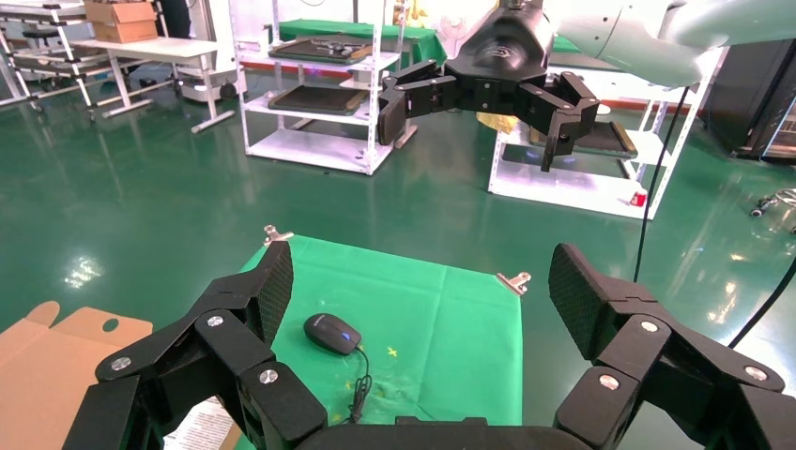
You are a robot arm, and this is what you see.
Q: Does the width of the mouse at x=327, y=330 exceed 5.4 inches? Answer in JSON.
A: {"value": false}
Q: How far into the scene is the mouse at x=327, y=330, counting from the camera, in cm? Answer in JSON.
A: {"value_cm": 68.5}
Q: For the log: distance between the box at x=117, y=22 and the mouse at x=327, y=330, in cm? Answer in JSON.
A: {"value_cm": 349.9}
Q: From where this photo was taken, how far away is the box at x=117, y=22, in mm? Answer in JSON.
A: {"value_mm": 3011}
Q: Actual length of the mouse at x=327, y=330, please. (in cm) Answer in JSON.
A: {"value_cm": 9.6}
